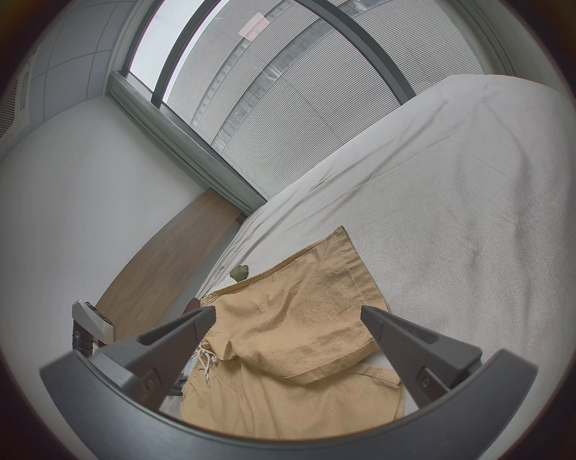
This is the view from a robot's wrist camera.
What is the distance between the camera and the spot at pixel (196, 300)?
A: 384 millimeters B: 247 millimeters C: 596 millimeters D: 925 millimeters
C
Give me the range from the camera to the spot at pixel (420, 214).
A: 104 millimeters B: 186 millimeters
B
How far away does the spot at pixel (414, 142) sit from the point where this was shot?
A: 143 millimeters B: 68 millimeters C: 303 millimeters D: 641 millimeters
C
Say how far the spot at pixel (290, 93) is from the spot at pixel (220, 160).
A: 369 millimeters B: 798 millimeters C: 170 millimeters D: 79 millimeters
B
